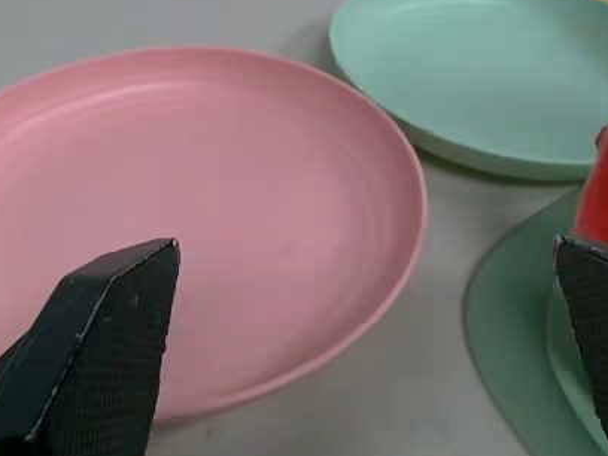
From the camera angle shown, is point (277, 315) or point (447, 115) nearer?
point (277, 315)

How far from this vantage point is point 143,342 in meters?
0.086

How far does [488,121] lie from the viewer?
11.13 inches

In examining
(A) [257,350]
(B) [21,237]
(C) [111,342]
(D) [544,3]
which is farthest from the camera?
(D) [544,3]

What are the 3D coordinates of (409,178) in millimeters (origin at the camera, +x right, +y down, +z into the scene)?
(41, -20, 228)

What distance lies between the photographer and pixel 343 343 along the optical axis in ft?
0.561

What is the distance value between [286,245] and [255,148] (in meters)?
0.057

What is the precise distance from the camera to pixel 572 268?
0.312 ft

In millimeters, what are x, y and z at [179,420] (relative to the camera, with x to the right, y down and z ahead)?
(-37, 58, 179)

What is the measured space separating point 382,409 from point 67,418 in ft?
0.445

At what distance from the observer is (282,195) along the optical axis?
24.2 centimetres

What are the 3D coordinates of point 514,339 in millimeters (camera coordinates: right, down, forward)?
(72, 38, 200)

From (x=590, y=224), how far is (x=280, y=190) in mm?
120

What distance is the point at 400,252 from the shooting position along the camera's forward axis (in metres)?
0.206

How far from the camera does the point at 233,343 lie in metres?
0.192

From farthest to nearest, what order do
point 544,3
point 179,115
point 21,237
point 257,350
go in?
point 544,3
point 179,115
point 21,237
point 257,350

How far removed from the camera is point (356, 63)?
0.307 m

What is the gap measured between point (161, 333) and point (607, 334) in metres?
0.067

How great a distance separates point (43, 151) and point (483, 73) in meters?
0.225

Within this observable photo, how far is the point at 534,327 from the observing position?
204mm

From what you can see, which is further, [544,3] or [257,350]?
[544,3]

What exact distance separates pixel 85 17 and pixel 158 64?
3.85 inches

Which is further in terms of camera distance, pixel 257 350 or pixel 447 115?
pixel 447 115
